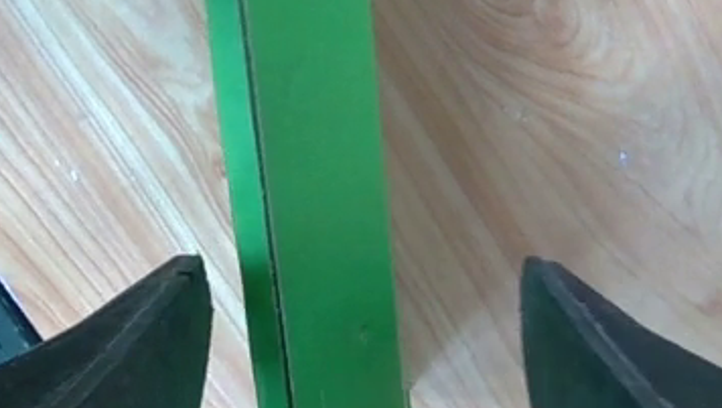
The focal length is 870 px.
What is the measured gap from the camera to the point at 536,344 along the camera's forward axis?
0.135 m

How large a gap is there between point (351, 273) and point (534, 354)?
3.2cm

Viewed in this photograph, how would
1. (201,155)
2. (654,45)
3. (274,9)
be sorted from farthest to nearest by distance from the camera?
(201,155), (654,45), (274,9)

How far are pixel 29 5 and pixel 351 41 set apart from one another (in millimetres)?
130

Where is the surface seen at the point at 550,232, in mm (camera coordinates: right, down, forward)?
(47, 7, 216)

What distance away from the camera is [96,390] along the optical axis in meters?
0.090

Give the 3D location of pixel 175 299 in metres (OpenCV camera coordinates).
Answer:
(-0.026, 0.013, 0.123)

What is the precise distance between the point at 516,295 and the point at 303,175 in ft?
0.371

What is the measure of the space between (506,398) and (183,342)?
0.403ft

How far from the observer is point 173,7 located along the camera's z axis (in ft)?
0.711

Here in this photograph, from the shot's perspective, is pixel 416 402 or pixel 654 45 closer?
pixel 654 45

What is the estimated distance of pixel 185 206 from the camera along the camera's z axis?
0.230 meters

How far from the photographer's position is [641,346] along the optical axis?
101mm

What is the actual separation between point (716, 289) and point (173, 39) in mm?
148

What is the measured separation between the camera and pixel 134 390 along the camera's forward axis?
0.103 metres

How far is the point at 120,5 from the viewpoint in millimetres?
219

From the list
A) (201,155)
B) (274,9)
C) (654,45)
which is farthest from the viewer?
(201,155)

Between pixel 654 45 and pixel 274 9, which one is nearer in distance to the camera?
pixel 274 9

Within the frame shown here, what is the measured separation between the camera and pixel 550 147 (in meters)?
0.211

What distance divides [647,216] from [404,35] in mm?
73

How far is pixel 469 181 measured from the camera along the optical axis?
0.709ft

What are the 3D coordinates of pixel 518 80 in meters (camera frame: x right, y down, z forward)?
(0.038, -0.030, 0.208)
